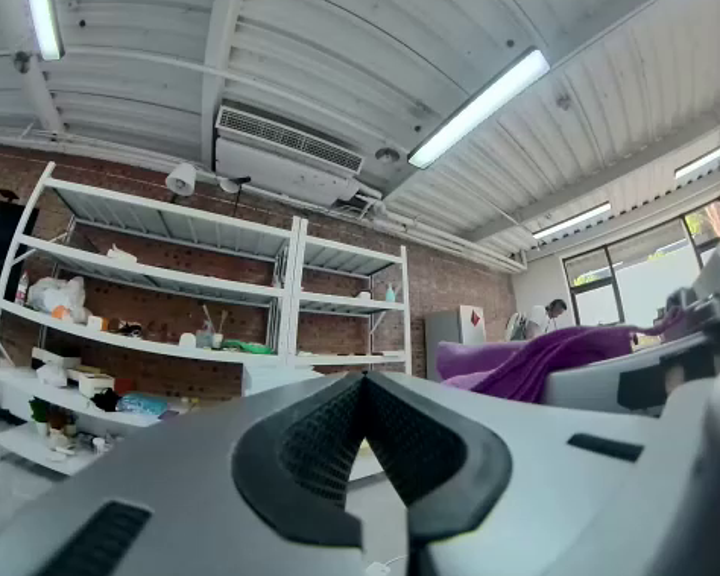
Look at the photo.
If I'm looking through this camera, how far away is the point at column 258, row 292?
It's about 1379 millimeters away.
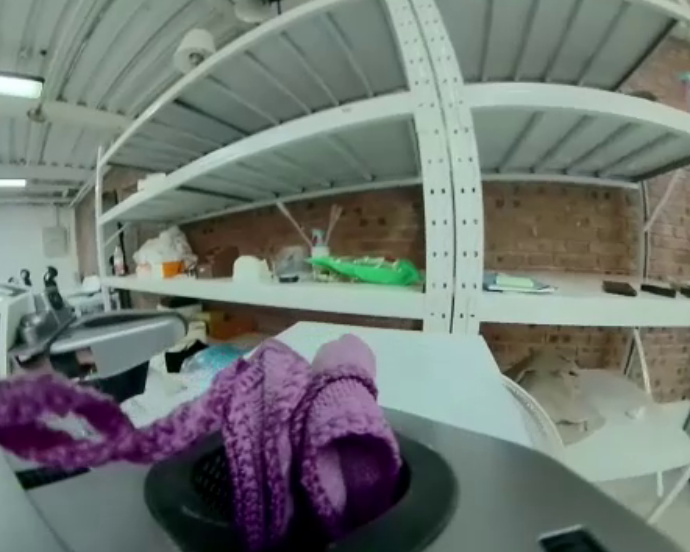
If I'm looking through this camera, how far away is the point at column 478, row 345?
It's about 293 millimeters away.
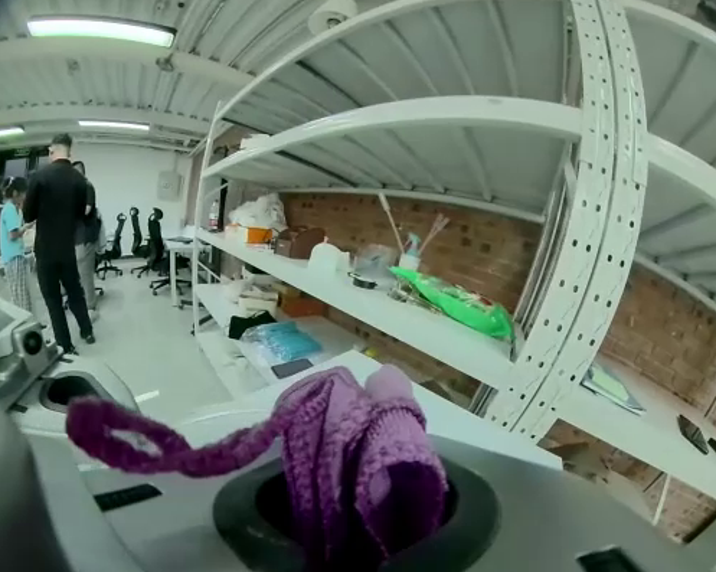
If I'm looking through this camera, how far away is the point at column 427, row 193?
It's about 948 millimeters away.
